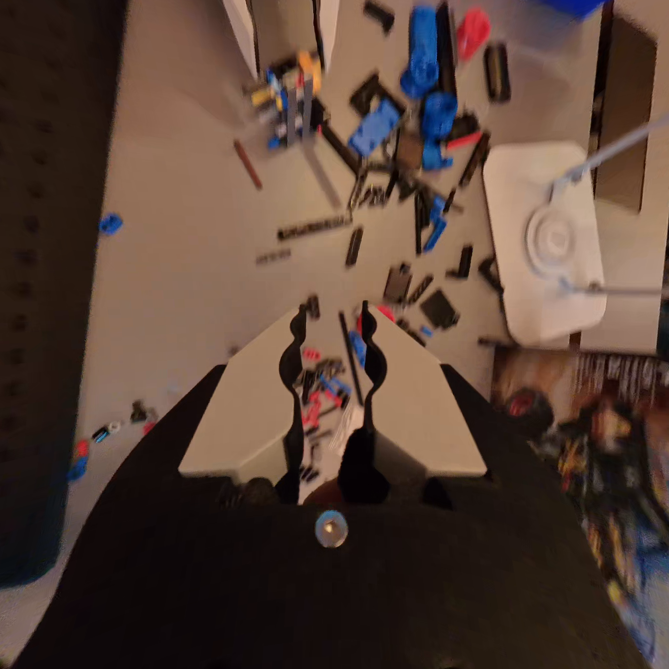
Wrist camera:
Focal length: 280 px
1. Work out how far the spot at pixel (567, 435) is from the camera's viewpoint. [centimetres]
About 23.4 centimetres
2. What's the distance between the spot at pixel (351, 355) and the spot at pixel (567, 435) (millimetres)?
About 192 millimetres
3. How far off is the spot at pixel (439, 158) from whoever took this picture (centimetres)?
About 28.8 centimetres
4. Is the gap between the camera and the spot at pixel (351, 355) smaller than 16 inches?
Yes
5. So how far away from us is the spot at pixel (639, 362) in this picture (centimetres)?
About 19.4 centimetres
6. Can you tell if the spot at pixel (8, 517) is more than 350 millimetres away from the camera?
No
